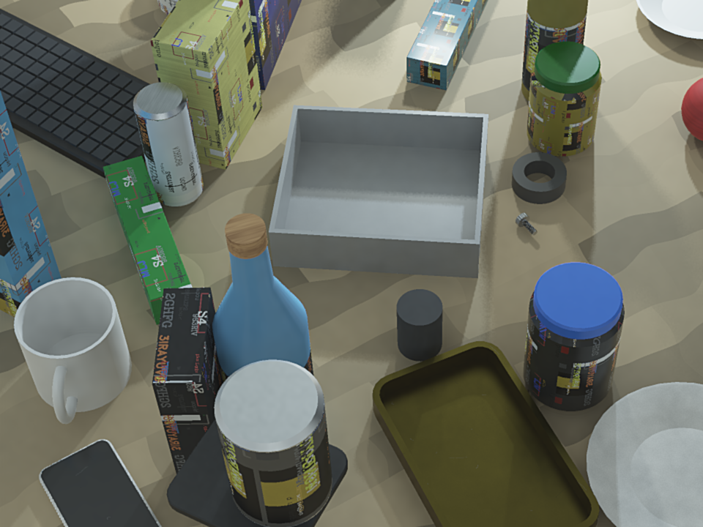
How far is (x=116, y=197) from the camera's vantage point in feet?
4.566

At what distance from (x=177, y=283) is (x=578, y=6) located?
494 mm

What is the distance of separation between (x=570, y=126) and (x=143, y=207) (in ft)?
1.457

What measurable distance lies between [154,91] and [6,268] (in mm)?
227

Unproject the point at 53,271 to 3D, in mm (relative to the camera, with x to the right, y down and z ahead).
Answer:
(-291, 7, 1341)

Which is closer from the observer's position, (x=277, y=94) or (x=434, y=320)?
(x=434, y=320)

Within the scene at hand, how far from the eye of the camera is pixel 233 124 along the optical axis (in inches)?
57.16

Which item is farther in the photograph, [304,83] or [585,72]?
[304,83]

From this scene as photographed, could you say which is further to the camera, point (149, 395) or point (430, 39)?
point (430, 39)

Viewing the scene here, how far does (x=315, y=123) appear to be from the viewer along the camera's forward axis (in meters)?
1.458

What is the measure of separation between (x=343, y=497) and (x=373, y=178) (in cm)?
38.0

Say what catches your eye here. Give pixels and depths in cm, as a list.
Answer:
- can (168, 143): 135.6 cm

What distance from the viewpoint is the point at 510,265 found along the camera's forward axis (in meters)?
1.364

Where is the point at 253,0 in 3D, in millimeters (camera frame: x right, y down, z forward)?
(-102, -276, 1440)

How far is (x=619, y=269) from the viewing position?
1.354m

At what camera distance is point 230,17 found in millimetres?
1370

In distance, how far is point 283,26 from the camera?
5.153ft

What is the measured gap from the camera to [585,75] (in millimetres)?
1379
